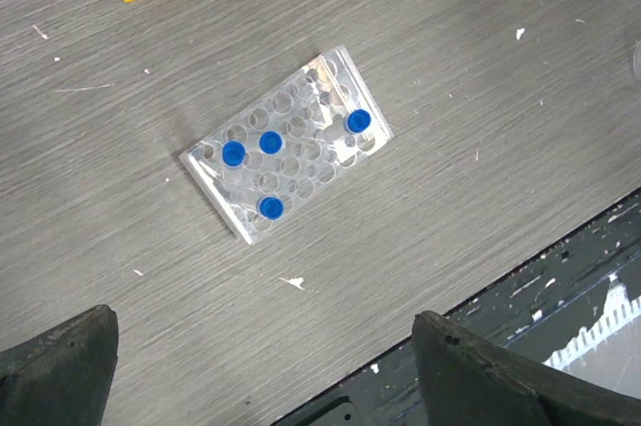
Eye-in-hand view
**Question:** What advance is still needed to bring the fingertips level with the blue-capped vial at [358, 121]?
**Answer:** 167 mm

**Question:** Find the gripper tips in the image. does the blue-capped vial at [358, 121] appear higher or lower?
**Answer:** higher

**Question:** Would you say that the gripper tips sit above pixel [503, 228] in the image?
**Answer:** no

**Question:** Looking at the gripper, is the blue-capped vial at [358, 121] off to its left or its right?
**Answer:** right

